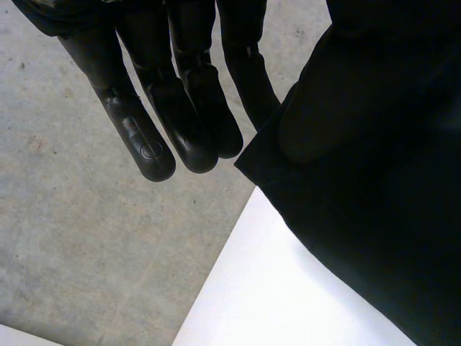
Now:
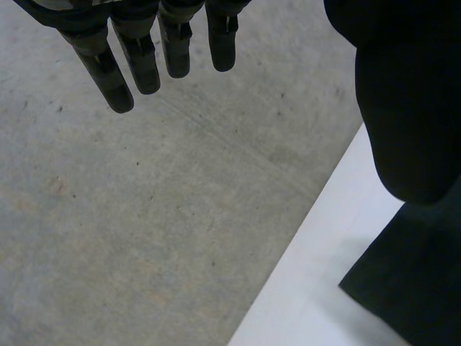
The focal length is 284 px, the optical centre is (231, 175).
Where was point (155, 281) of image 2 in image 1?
[145, 221]
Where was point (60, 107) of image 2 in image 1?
[22, 64]
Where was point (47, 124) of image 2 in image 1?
[12, 83]
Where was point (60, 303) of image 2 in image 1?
[61, 249]
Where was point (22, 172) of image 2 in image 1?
out of view
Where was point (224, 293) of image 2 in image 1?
[206, 225]
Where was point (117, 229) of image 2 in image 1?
[103, 180]
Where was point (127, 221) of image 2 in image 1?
[111, 171]
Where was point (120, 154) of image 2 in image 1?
[94, 108]
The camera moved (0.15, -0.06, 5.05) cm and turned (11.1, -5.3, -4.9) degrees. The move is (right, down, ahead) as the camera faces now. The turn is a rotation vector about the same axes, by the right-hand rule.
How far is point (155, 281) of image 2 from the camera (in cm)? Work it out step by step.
In image 1: (145, 221)
Lens distortion: small
Without the rotation = (145, 221) rotated by (-11.1, 5.3, 4.9) degrees = (164, 271)
Parallax in y = 271 - 281 = -10 px
Pixels from centre = 271 - 175 = 96 px
Depth = (focal length * move down - pixels from centre * move ahead) / parallax = (284 * (-0.06) - 96 * 5.05) / (-10) = (-17.04 - 484.8) / (-10) = -501.84 / (-10) = 50.2 cm
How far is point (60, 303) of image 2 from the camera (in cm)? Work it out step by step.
In image 1: (61, 249)
Lens distortion: small
Without the rotation = (61, 249) rotated by (-11.1, 5.3, 4.9) degrees = (77, 292)
Parallax in x = 77 - 60 = 17 px
Pixels from centre = 77 - 231 = -154 px
Depth = (focal length * move right - pixels from centre * move ahead) / parallax = (284 * 0.15 - (-154) * 5.05) / 17 = (42.6 - (-777.7)) / 17 = 820.3 / 17 = 48.3 cm
